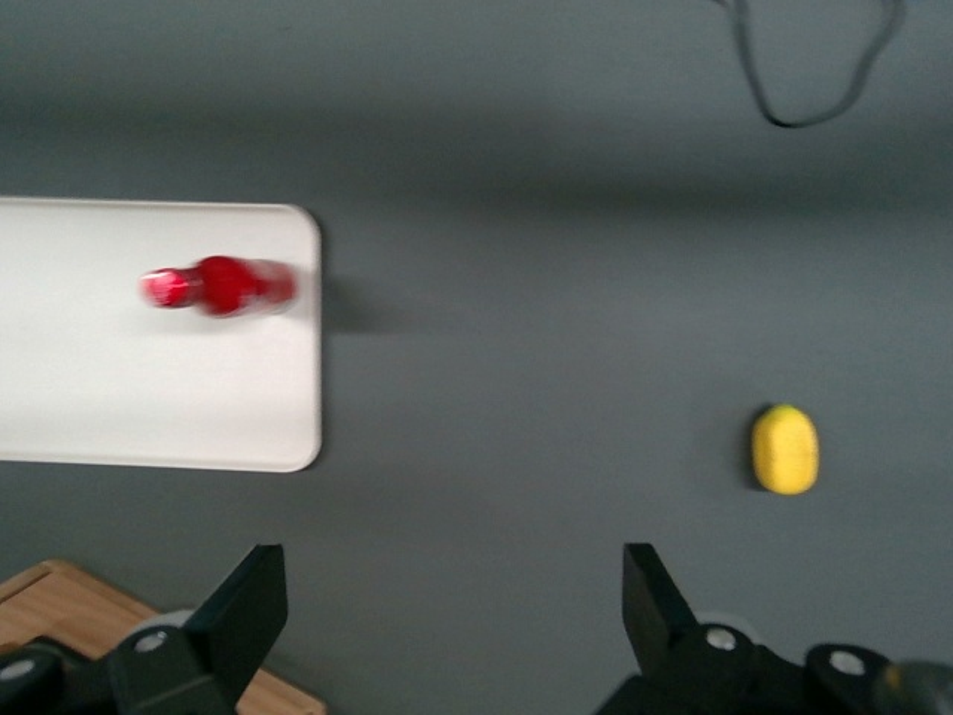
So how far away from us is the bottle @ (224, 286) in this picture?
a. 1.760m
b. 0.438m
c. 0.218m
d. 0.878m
b
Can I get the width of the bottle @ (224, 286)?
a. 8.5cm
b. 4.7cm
b
